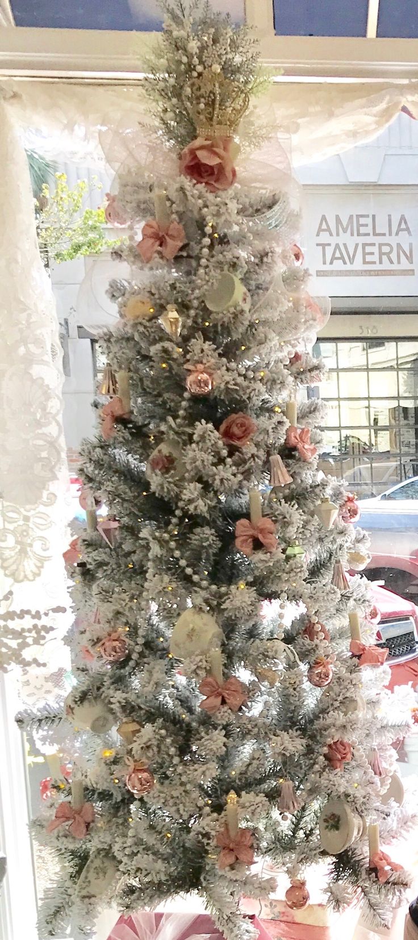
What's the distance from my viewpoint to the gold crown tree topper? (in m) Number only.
1.79

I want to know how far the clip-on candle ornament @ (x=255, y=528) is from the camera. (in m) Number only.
1.75

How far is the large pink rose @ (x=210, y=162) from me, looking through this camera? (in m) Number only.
1.73

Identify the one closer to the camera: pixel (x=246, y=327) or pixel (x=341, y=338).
pixel (x=246, y=327)

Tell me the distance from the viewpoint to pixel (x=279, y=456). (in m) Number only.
1.80

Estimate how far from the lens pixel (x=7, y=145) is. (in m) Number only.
2.16

